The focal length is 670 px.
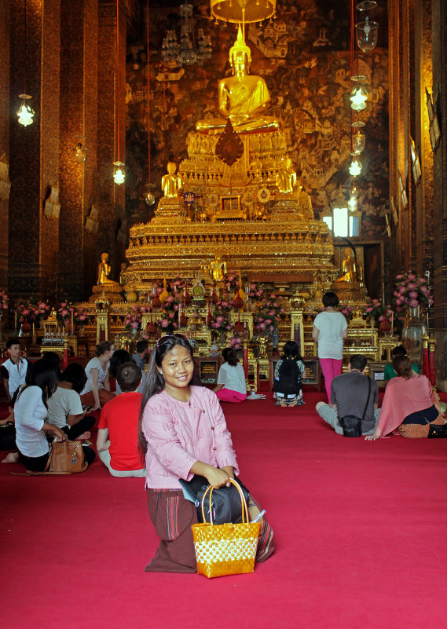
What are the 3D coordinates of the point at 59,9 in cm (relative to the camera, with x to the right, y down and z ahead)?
(-322, -600, 1321)

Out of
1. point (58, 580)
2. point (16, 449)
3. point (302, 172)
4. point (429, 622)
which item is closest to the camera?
point (429, 622)

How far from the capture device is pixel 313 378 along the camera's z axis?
9.22 meters

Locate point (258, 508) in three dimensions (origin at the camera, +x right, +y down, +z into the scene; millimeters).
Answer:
(135, 760, 2637)

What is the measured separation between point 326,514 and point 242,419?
320cm

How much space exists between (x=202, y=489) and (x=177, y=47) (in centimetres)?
1448

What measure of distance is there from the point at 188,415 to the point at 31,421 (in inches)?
65.9

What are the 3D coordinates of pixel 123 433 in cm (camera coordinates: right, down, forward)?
(-60, 72, 407)

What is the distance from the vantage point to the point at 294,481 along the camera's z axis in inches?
156

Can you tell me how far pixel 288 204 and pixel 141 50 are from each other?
7053 mm

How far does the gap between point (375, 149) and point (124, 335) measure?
9.90 metres

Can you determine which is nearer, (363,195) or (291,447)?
(291,447)

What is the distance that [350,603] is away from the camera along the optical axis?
88.9 inches

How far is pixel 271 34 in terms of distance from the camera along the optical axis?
1820cm

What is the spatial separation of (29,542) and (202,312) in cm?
751

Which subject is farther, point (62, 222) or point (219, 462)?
point (62, 222)

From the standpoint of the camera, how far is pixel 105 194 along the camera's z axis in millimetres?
16266

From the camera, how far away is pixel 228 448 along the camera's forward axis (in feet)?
9.05

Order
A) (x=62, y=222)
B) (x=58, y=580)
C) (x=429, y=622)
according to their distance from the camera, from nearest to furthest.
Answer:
(x=429, y=622) → (x=58, y=580) → (x=62, y=222)

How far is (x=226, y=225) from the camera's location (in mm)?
14461

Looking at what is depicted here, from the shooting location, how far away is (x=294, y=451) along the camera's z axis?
4898 millimetres

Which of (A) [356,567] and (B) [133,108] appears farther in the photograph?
(B) [133,108]

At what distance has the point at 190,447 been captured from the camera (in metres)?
2.75
